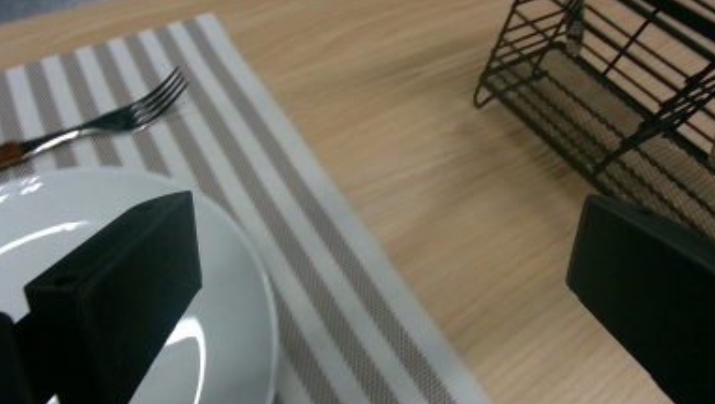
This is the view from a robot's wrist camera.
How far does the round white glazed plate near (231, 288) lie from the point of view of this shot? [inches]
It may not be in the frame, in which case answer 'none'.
Roughly 8 in
